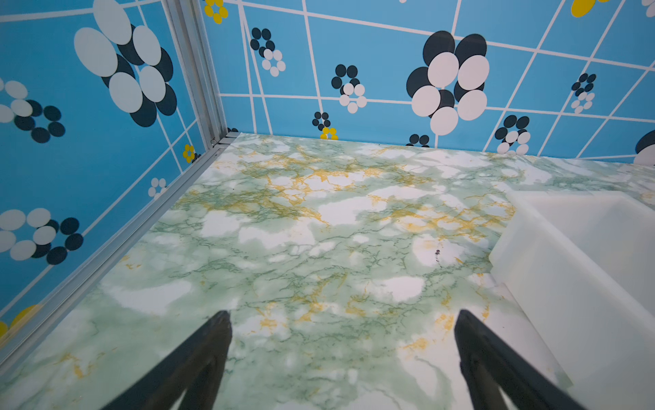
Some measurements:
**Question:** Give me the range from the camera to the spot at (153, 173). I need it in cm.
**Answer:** 34.5 centimetres

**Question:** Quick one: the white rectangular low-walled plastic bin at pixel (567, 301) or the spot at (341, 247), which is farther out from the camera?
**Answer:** the spot at (341, 247)

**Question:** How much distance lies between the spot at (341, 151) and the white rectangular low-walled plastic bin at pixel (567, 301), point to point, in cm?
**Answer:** 34.0 centimetres

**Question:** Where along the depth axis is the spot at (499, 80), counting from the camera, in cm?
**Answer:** 43.2 centimetres

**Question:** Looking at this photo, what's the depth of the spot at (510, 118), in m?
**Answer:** 0.468 metres

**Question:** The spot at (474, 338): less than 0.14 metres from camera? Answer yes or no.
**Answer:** yes

